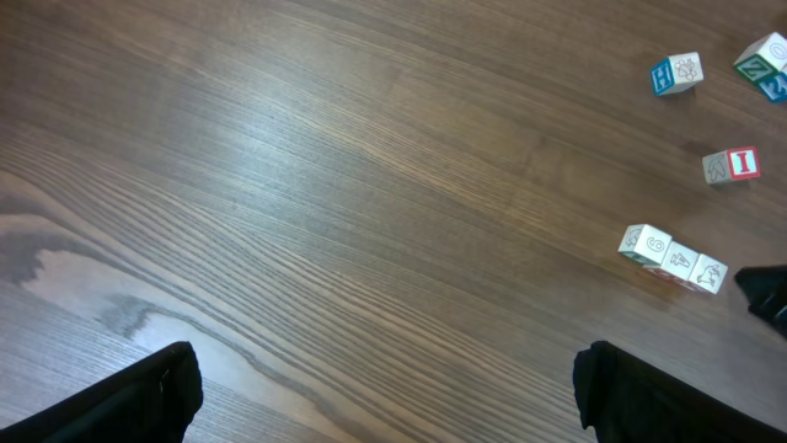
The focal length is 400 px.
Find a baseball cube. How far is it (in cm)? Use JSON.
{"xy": [676, 74], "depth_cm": 39.9}
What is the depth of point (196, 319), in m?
0.402
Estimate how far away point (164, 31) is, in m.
0.429
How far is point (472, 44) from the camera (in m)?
0.432
